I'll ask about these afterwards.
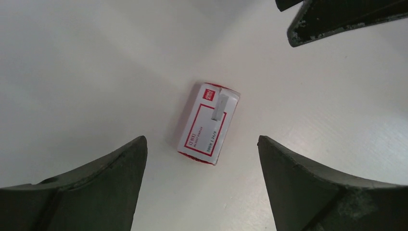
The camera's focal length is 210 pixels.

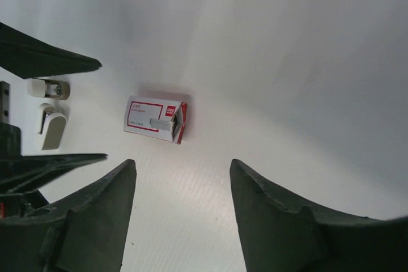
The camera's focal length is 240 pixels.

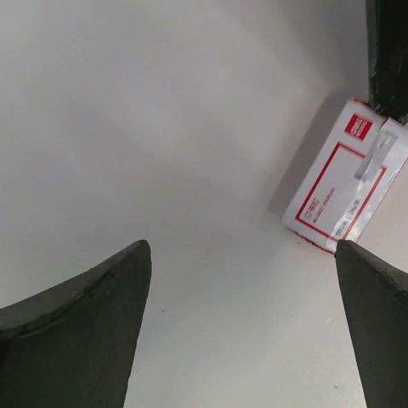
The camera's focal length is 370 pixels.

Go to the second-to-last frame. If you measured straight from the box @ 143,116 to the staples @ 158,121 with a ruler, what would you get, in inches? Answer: ~0.8 inches
